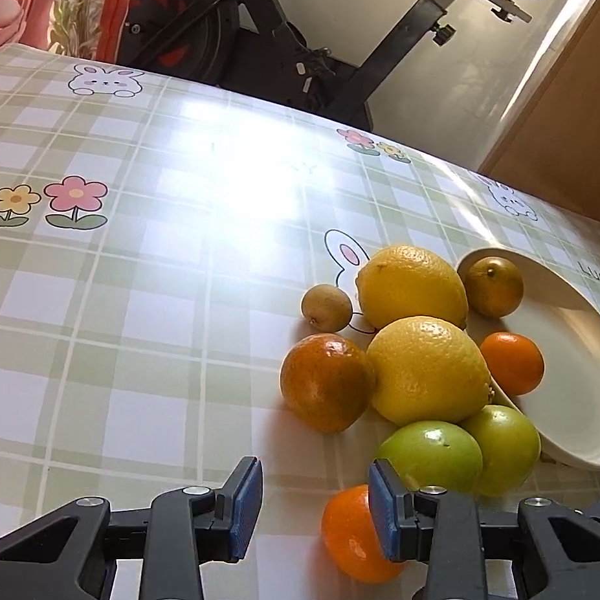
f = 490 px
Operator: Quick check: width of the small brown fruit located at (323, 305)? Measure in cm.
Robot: 2.7cm
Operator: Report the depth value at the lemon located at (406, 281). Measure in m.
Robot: 0.249m
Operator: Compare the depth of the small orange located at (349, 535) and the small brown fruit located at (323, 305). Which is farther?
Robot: The small brown fruit
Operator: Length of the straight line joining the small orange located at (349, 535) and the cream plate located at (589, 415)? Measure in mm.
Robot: 235mm
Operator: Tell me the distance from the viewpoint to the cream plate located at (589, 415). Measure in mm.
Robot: 311mm
